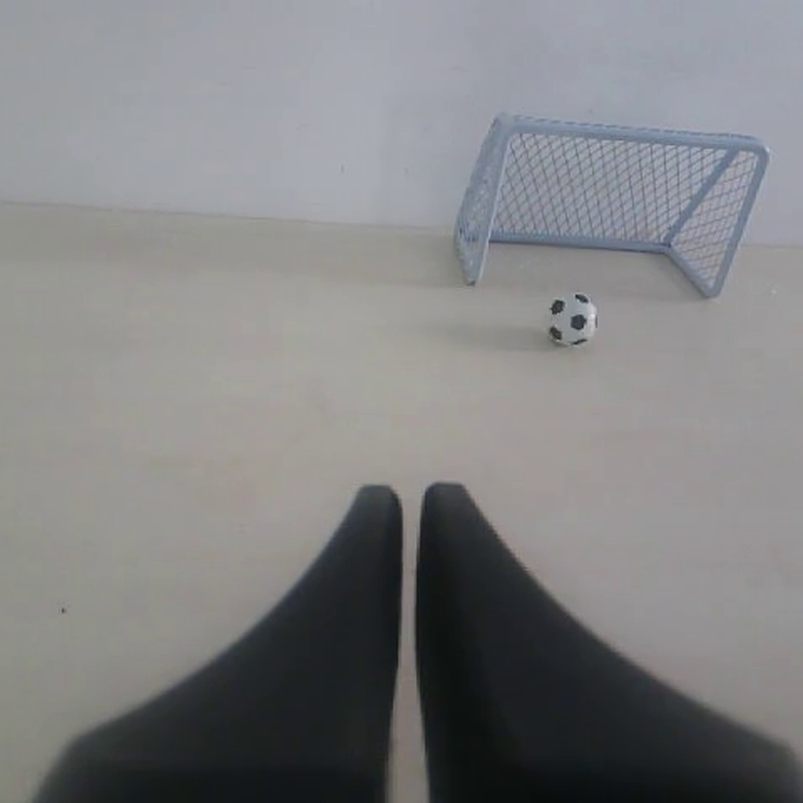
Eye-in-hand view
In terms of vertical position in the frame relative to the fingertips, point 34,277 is further up.
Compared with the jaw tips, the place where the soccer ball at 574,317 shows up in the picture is higher.
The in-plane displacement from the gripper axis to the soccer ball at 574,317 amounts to 10.5 cm to the right and 8.9 cm down.
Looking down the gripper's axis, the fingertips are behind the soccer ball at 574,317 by 41.9 cm.
